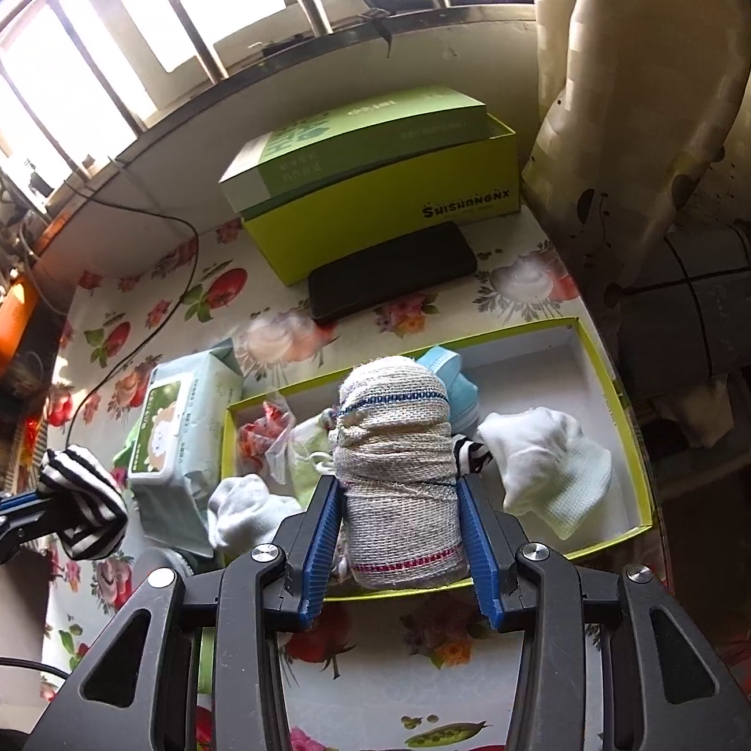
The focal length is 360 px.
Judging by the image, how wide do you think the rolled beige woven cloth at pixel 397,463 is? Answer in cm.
It measures about 3.8cm.
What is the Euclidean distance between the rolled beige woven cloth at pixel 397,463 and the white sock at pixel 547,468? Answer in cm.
~11.3cm
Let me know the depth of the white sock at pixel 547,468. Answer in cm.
Roughly 18.0cm.
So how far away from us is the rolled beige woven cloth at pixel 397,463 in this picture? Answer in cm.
10.5cm or so.
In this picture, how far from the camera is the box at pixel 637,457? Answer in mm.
The camera is 174mm from the box at pixel 637,457.
